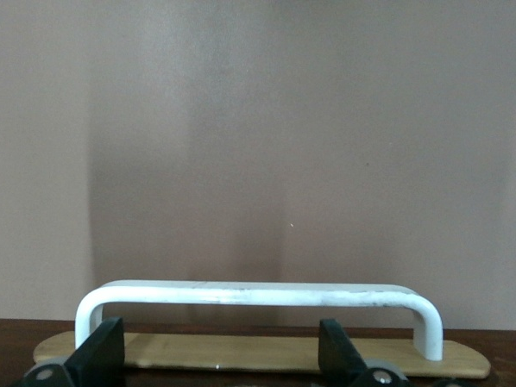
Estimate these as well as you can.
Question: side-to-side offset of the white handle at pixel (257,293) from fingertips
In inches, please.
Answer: right 0.7 in

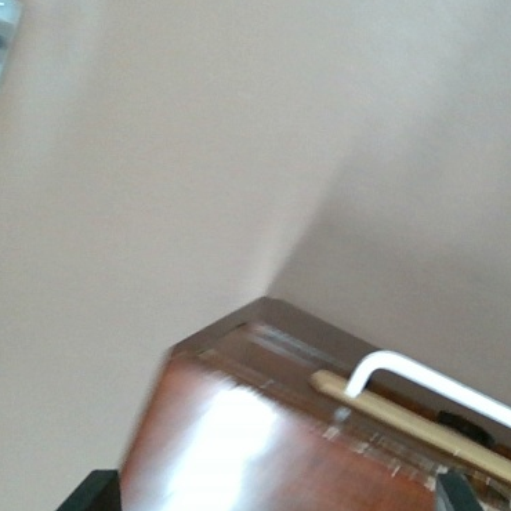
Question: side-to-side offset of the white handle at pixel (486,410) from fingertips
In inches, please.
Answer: right 4.3 in

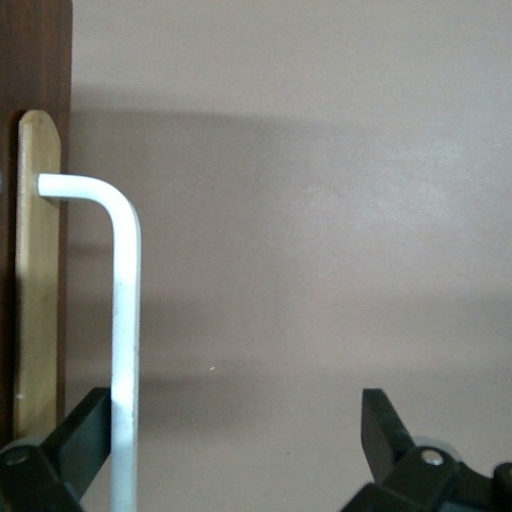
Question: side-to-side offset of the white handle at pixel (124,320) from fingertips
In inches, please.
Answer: left 1.4 in

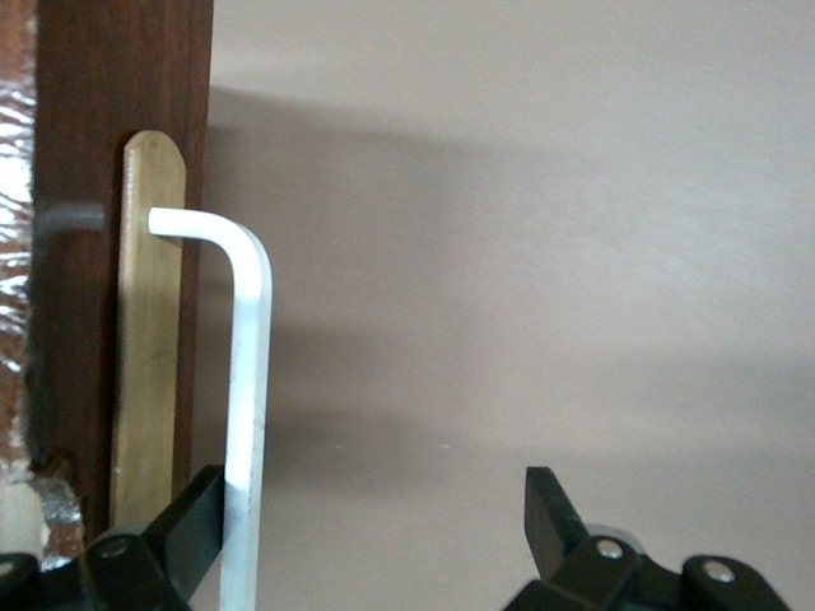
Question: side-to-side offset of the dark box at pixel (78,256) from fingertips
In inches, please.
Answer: left 2.7 in

